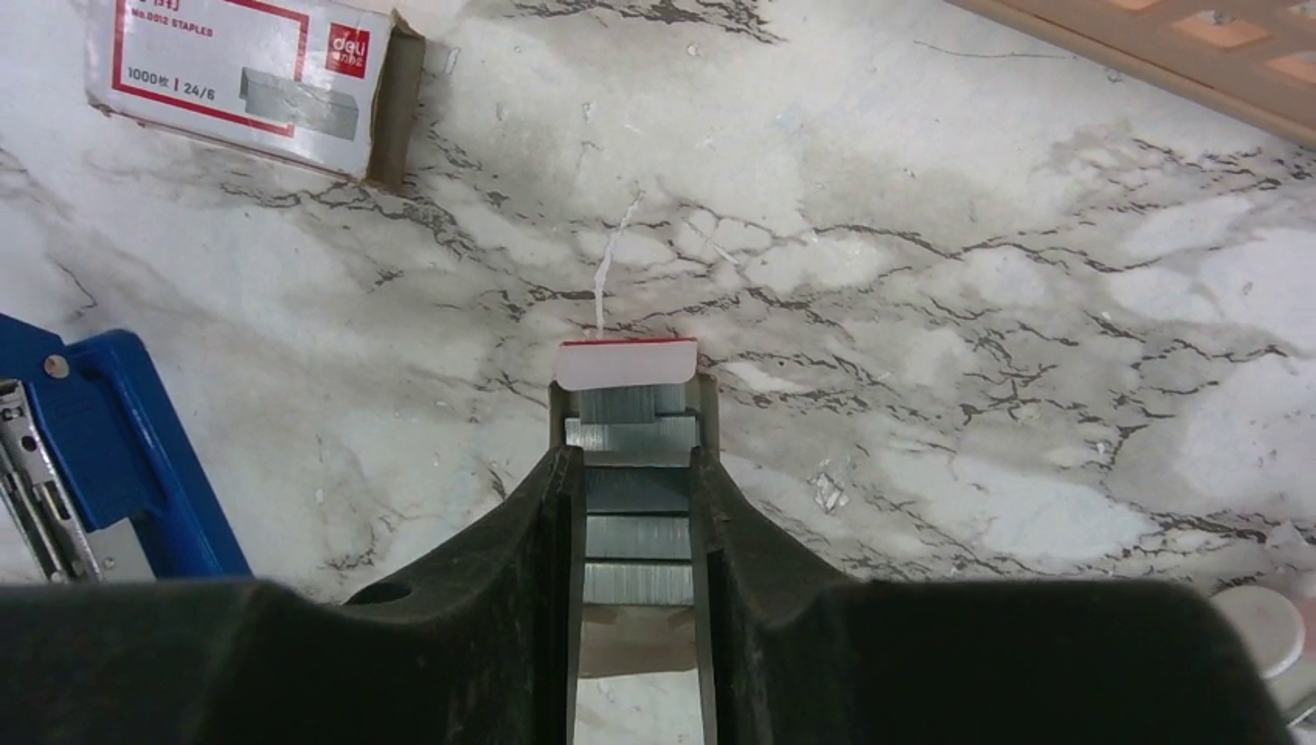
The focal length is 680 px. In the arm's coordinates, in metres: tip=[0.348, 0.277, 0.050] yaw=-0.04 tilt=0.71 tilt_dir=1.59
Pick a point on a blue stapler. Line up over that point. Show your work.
Blue stapler: pixel (112, 505)
Going straight down, the gripper lands at: (642, 447)
Gap right in the picture: about -0.135 m
Gap up in the picture: about -0.015 m
Picture right, in the arm's axes = (cos(yaw), sin(yaw)) = (cos(-0.04), sin(-0.04)) = (0.999, -0.040)
Picture up, in the arm's axes = (-sin(yaw), cos(yaw)) = (0.040, 0.999)
Move = gap right * picture right + gap up * picture up = -0.135 * (0.999, -0.040) + (-0.015) * (0.040, 0.999) = (-0.135, -0.010) m
Target = tip + move = (0.348, 0.277) + (-0.135, -0.010) = (0.213, 0.267) m
Length of the move = sqrt((-0.135)^2 + (-0.010)^2) = 0.135 m
Lined up already (within 0.02 m)? 0.135 >= 0.02, so no
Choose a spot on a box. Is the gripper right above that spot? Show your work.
Box: pixel (281, 78)
Going straight down, the gripper lands at: (642, 447)
Gap right in the picture: about -0.080 m
Gap up in the picture: about 0.086 m
Picture right, in the arm's axes = (cos(yaw), sin(yaw)) = (cos(-0.04), sin(-0.04)) = (0.999, -0.040)
Picture up, in the arm's axes = (-sin(yaw), cos(yaw)) = (0.040, 0.999)
Move = gap right * picture right + gap up * picture up = -0.080 * (0.999, -0.040) + 0.086 * (0.040, 0.999) = (-0.076, 0.089) m
Target = tip + move = (0.348, 0.277) + (-0.076, 0.089) = (0.272, 0.366) m
Length of the move = sqrt((-0.076)^2 + 0.089^2) = 0.117 m
Lined up (within 0.02 m)? 0.117 >= 0.02, so no
